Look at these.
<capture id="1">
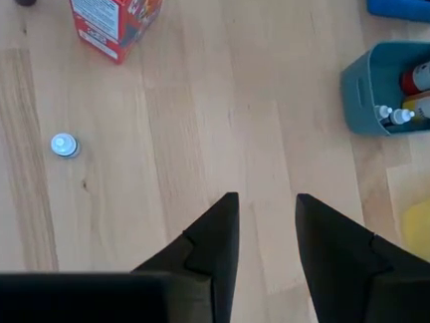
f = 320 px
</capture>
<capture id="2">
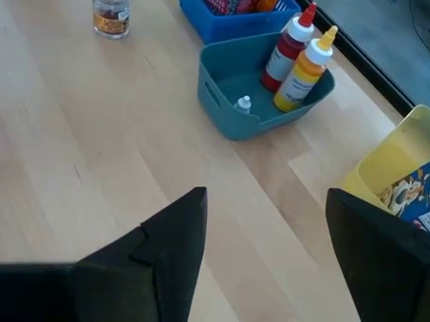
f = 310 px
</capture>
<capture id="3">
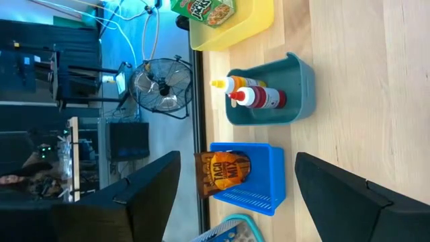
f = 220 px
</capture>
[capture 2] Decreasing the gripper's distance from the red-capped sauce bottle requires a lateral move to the right.
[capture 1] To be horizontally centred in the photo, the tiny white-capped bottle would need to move right.
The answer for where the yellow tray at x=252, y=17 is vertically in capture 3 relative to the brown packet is up.
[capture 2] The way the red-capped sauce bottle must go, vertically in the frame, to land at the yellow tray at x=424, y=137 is down.
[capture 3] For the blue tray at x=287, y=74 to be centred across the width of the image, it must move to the left.
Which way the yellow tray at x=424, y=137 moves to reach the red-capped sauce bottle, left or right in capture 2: left.
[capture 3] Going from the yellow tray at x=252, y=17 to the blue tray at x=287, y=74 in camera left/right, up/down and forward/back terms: 6.1 cm right, 9.4 cm down and 1.0 cm forward.
